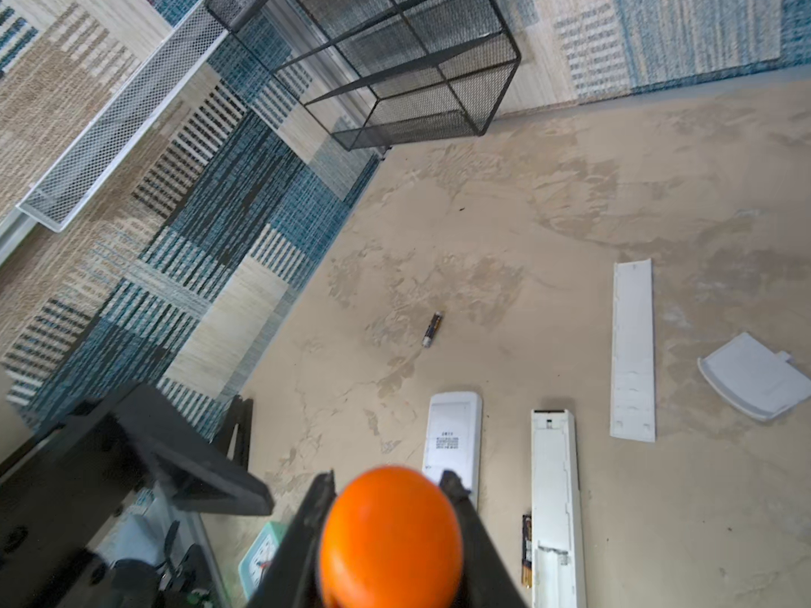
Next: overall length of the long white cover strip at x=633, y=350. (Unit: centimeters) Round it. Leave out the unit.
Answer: 15
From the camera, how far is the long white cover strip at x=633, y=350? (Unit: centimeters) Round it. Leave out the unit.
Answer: 32
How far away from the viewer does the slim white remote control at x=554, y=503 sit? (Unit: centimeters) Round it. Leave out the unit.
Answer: 28
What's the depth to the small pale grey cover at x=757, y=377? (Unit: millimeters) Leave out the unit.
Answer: 259
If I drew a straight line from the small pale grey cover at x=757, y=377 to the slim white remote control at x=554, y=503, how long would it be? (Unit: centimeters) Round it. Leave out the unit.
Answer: 16
